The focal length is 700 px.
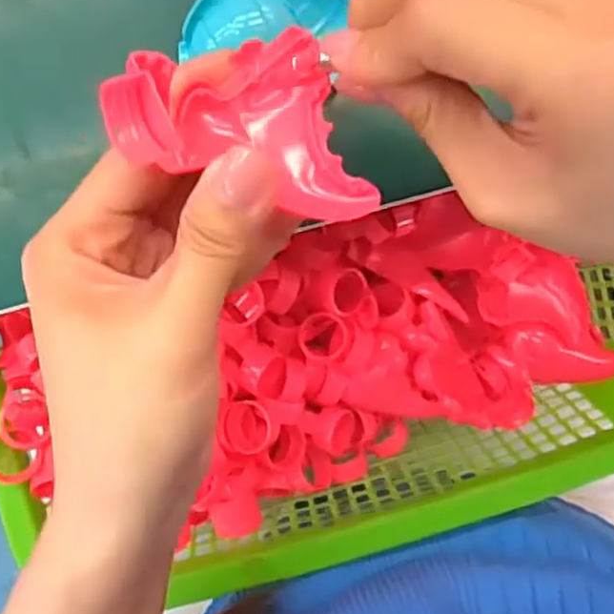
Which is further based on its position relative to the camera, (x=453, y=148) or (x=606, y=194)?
(x=453, y=148)

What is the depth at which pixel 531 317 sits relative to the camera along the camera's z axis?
38.9 centimetres

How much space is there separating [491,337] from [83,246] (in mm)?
273

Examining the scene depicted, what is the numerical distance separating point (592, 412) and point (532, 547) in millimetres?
76

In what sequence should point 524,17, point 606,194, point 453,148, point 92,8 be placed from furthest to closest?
point 92,8 > point 453,148 > point 606,194 > point 524,17

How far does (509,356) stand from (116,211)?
0.268m

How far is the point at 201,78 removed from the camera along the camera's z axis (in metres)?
0.197

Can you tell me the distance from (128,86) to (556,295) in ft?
0.935

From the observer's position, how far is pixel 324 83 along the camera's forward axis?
0.650 ft

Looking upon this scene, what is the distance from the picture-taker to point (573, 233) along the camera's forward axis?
0.596 ft

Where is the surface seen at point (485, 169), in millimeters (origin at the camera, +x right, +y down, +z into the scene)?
(47, -37, 188)

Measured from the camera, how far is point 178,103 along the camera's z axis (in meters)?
0.193

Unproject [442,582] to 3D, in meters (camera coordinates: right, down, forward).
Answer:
(0.058, 0.118, 0.327)

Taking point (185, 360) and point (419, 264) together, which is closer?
point (185, 360)

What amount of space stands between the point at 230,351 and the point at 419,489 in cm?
12.1

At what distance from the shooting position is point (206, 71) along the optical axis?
197 millimetres

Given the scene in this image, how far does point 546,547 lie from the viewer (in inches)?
14.60

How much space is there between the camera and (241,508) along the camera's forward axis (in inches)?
14.69

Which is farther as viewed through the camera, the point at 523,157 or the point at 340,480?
the point at 340,480

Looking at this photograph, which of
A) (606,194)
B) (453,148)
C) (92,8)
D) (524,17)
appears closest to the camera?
(524,17)

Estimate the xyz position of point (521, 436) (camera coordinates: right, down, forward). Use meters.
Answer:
(0.113, 0.066, 0.391)

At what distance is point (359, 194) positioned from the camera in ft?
0.660

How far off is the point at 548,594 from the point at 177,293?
0.234 meters
